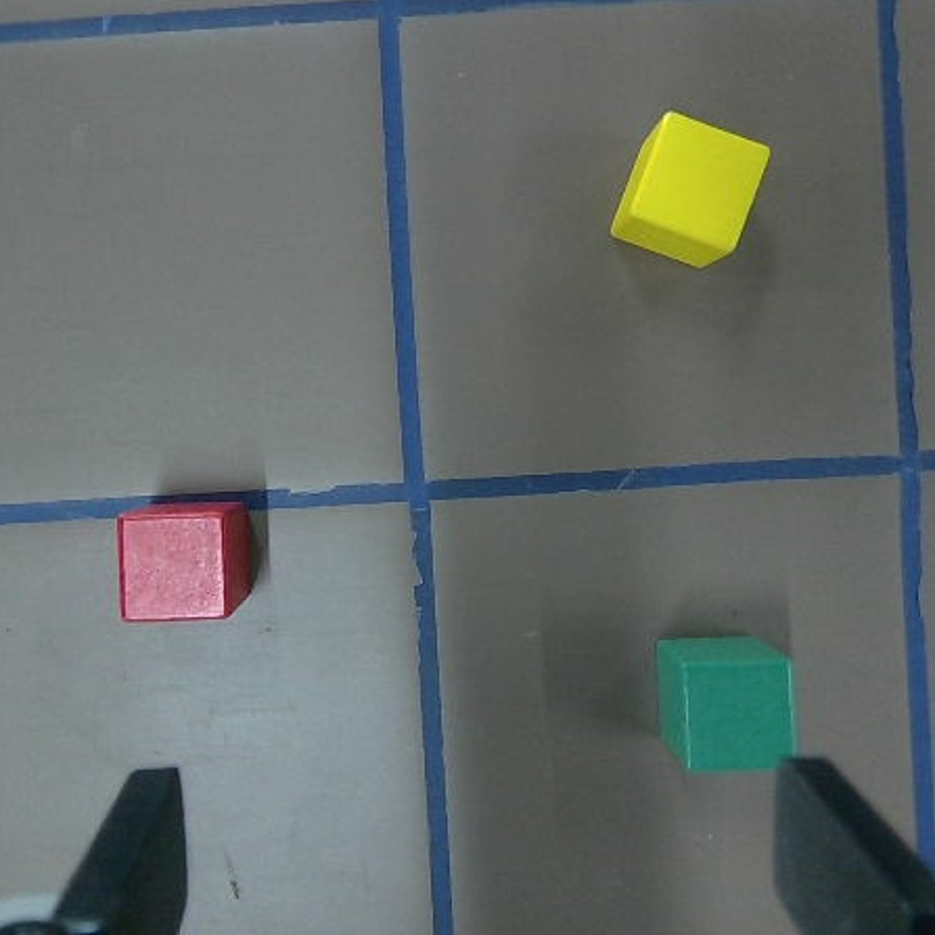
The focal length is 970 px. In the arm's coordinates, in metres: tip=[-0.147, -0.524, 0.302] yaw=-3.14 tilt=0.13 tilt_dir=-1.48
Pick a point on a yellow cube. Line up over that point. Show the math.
Yellow cube: pixel (695, 176)
Spot straight below the gripper: (435, 563)
Error right in the picture ≈ 0.116 m
Error up in the picture ≈ 0.175 m
Picture right, in the arm's axes = (cos(yaw), sin(yaw)) = (cos(-3.14), sin(-3.14)) = (-1.000, -0.002)
Picture up, in the arm's axes = (-sin(yaw), cos(yaw)) = (0.002, -1.000)
Move = error right * picture right + error up * picture up = 0.116 * (-1.000, -0.002) + 0.175 * (0.002, -1.000) = (-0.116, -0.175) m
Goal = tip + move = (-0.147, -0.524) + (-0.116, -0.175) = (-0.263, -0.699) m
Distance to move = sqrt((-0.116)^2 + (-0.175)^2) = 0.210 m
Lined up already (within 0.02 m)? 0.210 >= 0.02, so no
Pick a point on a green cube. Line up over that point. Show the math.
Green cube: pixel (728, 705)
Spot straight below the gripper: (435, 563)
Error right in the picture ≈ 0.128 m
Error up in the picture ≈ -0.059 m
Picture right, in the arm's axes = (cos(yaw), sin(yaw)) = (cos(-3.14), sin(-3.14)) = (-1.000, -0.002)
Picture up, in the arm's axes = (-sin(yaw), cos(yaw)) = (0.002, -1.000)
Move = error right * picture right + error up * picture up = 0.128 * (-1.000, -0.002) + (-0.059) * (0.002, -1.000) = (-0.128, 0.059) m
Goal = tip + move = (-0.147, -0.524) + (-0.128, 0.059) = (-0.275, -0.465) m
Distance to move = sqrt((-0.128)^2 + 0.059^2) = 0.141 m
Lined up already (within 0.02 m)? 0.141 >= 0.02, so no
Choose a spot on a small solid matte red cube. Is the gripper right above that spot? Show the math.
Small solid matte red cube: pixel (185, 553)
Spot straight below the gripper: (435, 563)
Error right in the picture ≈ -0.112 m
Error up in the picture ≈ 0.013 m
Picture right, in the arm's axes = (cos(yaw), sin(yaw)) = (cos(-3.14), sin(-3.14)) = (-1.000, -0.002)
Picture up, in the arm's axes = (-sin(yaw), cos(yaw)) = (0.002, -1.000)
Move = error right * picture right + error up * picture up = -0.112 * (-1.000, -0.002) + 0.013 * (0.002, -1.000) = (0.112, -0.013) m
Goal = tip + move = (-0.147, -0.524) + (0.112, -0.013) = (-0.035, -0.537) m
Distance to move = sqrt(0.112^2 + (-0.013)^2) = 0.113 m
Lined up (within 0.02 m)? 0.113 >= 0.02, so no
